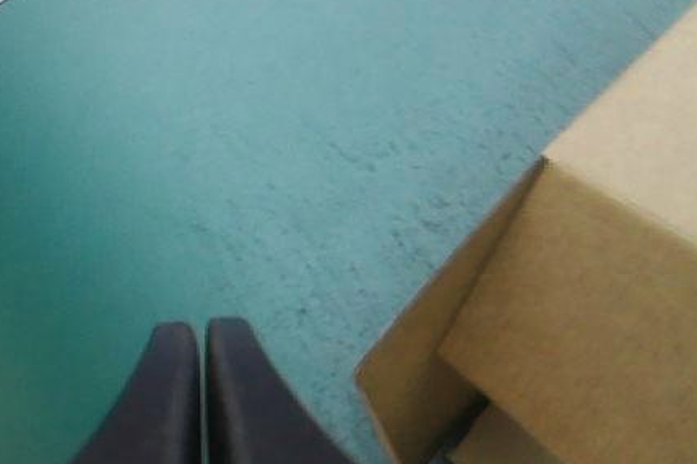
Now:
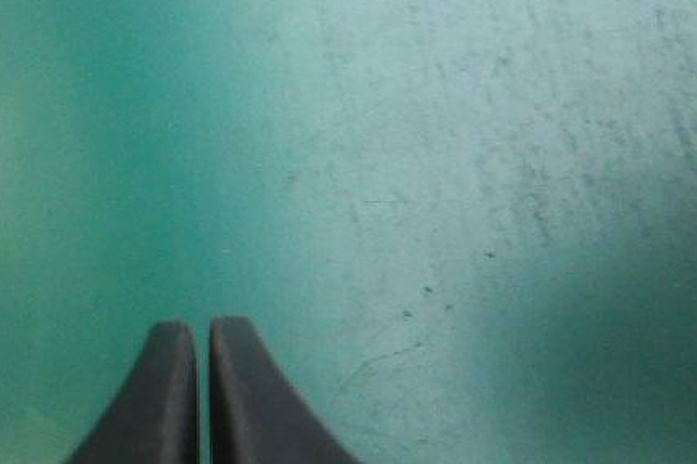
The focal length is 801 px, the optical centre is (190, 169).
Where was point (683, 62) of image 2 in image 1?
[420, 267]
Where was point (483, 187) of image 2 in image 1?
hidden
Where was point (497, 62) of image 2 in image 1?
[292, 313]
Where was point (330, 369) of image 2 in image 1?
out of view
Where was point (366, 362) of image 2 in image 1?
out of view
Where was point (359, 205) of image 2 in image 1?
out of view
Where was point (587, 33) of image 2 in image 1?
[346, 266]
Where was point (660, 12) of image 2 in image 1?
[391, 231]
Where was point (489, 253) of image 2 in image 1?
out of view
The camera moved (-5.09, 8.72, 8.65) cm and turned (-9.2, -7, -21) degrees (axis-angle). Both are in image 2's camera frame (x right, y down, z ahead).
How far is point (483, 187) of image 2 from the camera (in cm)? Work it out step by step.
In image 1: hidden, so can't triangulate
Depth ≈ 36.0 cm
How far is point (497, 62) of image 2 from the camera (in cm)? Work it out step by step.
In image 1: (292, 313)
Lens distortion: small
Corrected for the turn = (292, 313) rotated by (9.2, 7, 21) degrees = (353, 232)
Disparity in y = 232 - 62 = 170 px
Pixels from centre = 232 - 169 = 63 px
Depth = (focal length · move down - pixels from centre · move ahead) / disparity = (801 · 8.72 - 63 · 8.65) / 170 = (6984.72 - 544.95) / 170 = 6439.77 / 170 = 37.9 cm
